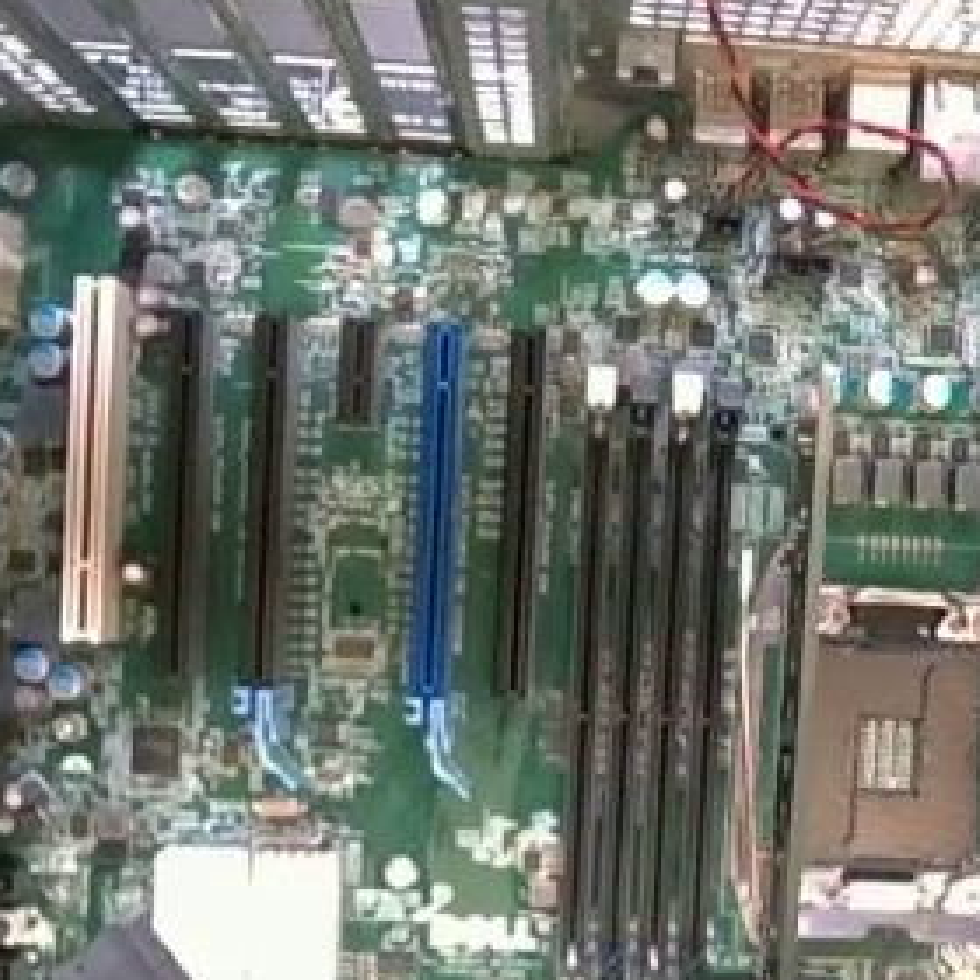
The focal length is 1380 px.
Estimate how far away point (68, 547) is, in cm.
32.0
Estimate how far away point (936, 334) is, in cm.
34.8
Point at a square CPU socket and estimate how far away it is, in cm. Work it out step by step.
Position in the image: (894, 778)
Edges: (891, 865), (900, 648)
Span in pixels = √((900 - 891)² + (865 - 648)²) = 217 px
Actual span ≈ 5.6 cm
Depth = focal length × actual span / span in pixels = 1380 × 5.6 / 217 = 35.6 cm
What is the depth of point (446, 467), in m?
0.34
